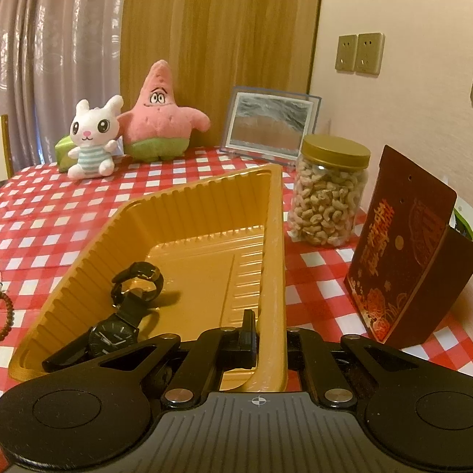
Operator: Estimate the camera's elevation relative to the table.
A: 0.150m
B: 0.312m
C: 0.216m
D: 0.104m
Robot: C: 0.216m
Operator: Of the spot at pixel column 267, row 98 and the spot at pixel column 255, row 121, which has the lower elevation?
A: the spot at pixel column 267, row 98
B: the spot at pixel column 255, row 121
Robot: B: the spot at pixel column 255, row 121
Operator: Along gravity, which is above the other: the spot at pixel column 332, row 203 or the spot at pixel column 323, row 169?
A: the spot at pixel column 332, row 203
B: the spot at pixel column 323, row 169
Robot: B: the spot at pixel column 323, row 169
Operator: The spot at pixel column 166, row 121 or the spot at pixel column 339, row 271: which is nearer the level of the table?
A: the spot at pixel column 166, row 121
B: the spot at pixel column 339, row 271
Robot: B: the spot at pixel column 339, row 271
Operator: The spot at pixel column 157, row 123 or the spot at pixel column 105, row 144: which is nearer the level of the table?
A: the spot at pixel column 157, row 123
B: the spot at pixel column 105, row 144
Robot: B: the spot at pixel column 105, row 144
